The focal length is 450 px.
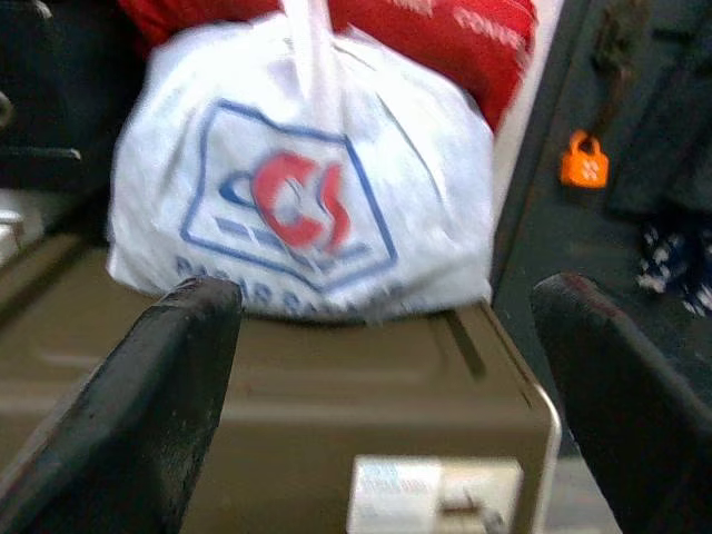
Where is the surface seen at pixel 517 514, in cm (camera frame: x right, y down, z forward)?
(10.1, 15.7, 28.1)

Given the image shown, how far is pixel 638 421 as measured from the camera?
66 mm

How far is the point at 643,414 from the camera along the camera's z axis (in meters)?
0.065

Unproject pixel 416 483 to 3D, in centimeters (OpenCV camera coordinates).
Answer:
(3.6, 13.0, 26.6)

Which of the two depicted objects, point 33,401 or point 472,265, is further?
point 472,265

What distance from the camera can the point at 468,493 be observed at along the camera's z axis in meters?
0.273

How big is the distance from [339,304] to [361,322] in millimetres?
49

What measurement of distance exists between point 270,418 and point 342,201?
142 millimetres

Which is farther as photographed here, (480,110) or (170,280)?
(480,110)

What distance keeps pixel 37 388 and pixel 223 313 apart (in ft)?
0.790

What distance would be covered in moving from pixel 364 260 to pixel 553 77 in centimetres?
51.9

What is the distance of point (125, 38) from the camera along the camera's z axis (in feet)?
1.225

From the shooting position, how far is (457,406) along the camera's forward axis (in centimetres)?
27.8

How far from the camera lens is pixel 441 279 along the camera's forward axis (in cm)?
33.9

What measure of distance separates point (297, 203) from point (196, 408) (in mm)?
235

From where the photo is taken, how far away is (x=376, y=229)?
31.3cm

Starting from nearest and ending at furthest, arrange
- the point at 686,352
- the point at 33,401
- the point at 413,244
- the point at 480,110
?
the point at 686,352 → the point at 33,401 → the point at 413,244 → the point at 480,110

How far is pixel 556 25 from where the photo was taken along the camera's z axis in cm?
62.6

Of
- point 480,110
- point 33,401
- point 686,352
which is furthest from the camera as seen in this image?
point 480,110

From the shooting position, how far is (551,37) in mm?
630

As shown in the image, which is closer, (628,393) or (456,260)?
(628,393)

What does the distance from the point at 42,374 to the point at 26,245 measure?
0.441ft

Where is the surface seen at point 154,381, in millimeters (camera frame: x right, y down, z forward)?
(-27, 16, 61)
